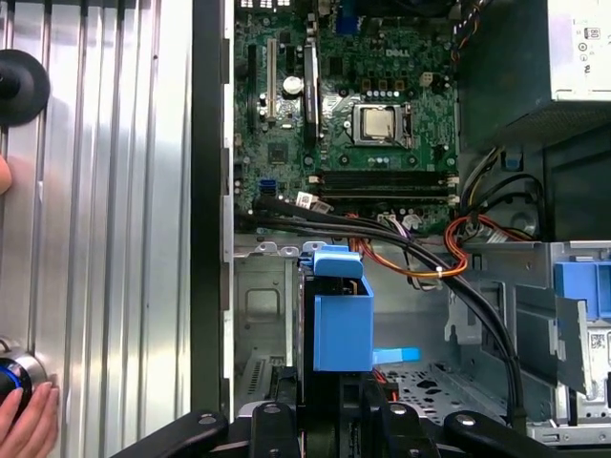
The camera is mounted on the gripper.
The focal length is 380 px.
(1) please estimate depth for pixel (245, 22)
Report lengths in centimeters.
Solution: 40.8 cm
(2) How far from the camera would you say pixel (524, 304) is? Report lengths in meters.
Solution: 0.296 m
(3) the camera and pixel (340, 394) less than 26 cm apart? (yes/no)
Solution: yes
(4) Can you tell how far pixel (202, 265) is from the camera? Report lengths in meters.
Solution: 0.240 m
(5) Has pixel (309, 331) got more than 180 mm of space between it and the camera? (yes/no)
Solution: no
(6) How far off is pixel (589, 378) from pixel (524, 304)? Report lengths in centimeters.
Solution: 7.4 cm
